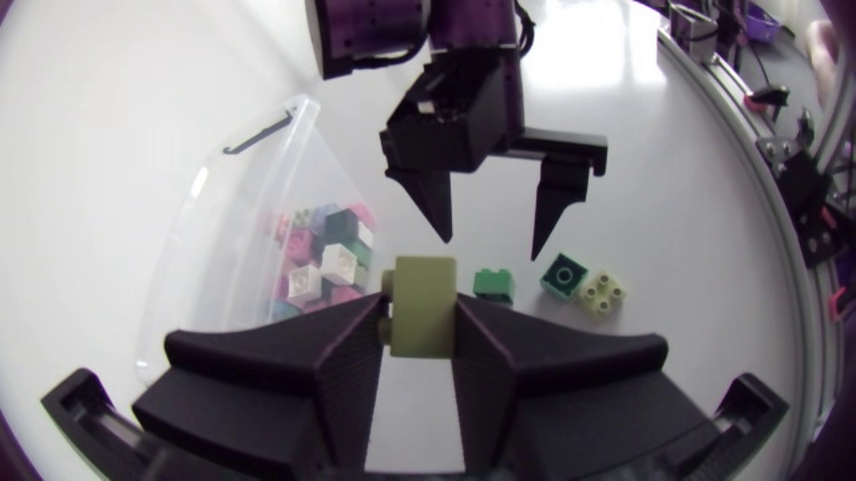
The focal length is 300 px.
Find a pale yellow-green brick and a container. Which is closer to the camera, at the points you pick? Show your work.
Pale yellow-green brick: pixel (425, 307), depth ≈ 9.6 cm
Container: pixel (216, 201), depth ≈ 31.0 cm
Depths: 9.6 < 31.0
Answer: pale yellow-green brick
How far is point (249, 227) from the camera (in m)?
0.170
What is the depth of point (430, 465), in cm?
20.0
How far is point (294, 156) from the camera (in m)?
0.210
